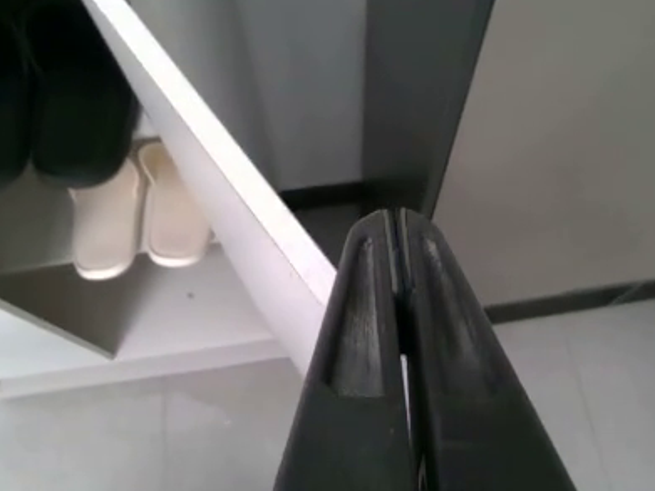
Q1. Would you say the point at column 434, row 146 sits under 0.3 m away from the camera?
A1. no

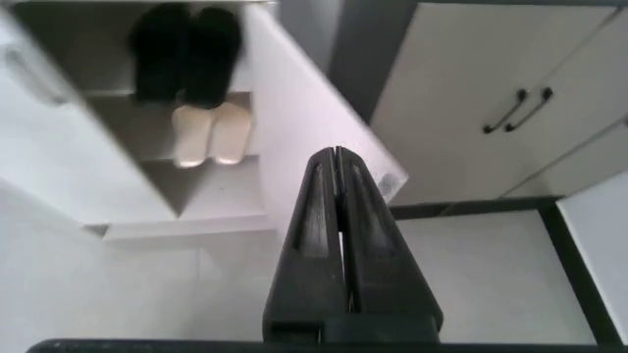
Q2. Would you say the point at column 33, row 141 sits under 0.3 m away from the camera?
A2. no

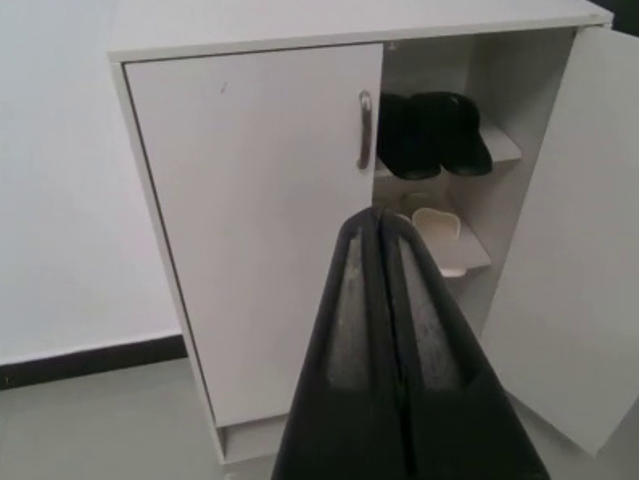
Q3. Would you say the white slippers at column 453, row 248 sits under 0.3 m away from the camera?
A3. no

